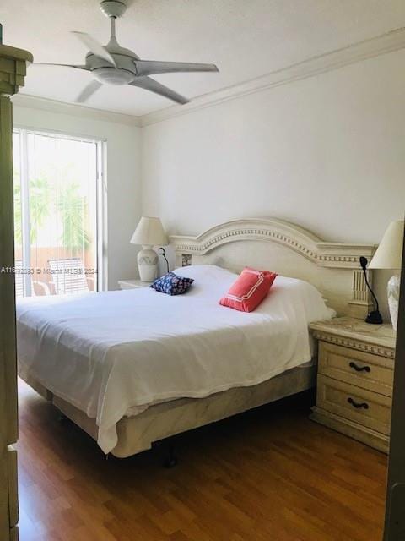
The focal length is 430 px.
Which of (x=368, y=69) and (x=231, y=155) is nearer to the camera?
(x=368, y=69)

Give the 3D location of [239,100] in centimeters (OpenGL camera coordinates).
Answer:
(33, 154, -386)

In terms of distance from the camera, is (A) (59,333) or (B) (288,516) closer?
(B) (288,516)

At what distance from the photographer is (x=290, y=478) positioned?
2174 millimetres

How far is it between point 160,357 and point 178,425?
398mm

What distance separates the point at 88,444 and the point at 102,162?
3.34 meters

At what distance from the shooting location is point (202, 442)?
253cm

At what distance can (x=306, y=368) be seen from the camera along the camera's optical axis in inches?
114

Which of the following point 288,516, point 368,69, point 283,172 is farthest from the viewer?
point 283,172

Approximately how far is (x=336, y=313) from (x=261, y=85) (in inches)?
78.5

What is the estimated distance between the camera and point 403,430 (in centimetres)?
62

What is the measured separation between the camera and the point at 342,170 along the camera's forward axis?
3.10 metres

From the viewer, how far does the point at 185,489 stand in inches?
81.4

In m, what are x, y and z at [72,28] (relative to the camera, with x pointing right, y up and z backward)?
(-0.82, 1.54, -2.71)

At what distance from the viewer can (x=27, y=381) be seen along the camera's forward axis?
110 inches

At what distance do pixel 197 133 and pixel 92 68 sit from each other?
2.04 metres

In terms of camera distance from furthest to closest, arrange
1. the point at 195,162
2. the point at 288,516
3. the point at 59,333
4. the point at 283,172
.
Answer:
the point at 195,162, the point at 283,172, the point at 59,333, the point at 288,516

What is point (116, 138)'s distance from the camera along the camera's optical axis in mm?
4918

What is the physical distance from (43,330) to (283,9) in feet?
7.56

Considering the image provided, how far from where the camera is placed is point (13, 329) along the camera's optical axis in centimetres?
109

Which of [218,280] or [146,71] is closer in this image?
[146,71]

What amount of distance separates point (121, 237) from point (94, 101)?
5.04 ft

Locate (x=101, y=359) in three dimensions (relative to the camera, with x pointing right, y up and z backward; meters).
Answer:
(-0.48, -0.42, -2.02)
